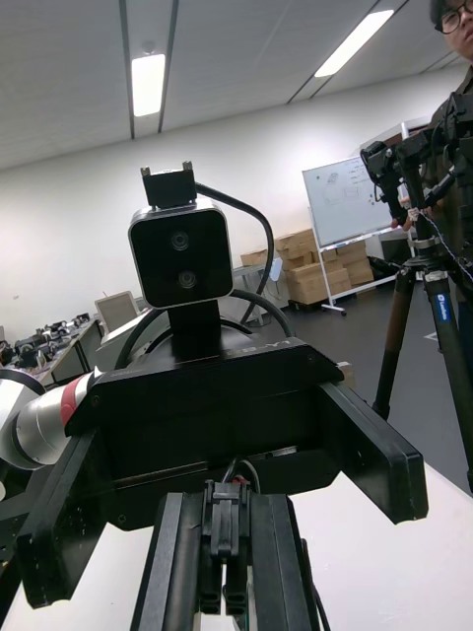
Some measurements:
Along the camera's viewing axis, the spot at (400, 386) is 253 centimeters out.
The spot at (108, 594) is farther from the camera than the spot at (41, 417) by 21 centimeters.
Going straight from the spot at (113, 555) to the spot at (48, 240) covers 450 centimeters.
Taking depth into account, the spot at (155, 500) and the spot at (400, 386) are 266 centimeters apart.
The depth of the spot at (247, 63) is 365 centimeters.
The depth of the spot at (155, 500) is 16 centimeters.
From the lens, the spot at (113, 555) is about 65 centimeters away.
The spot at (48, 240) has a depth from the camera of 450 centimeters.
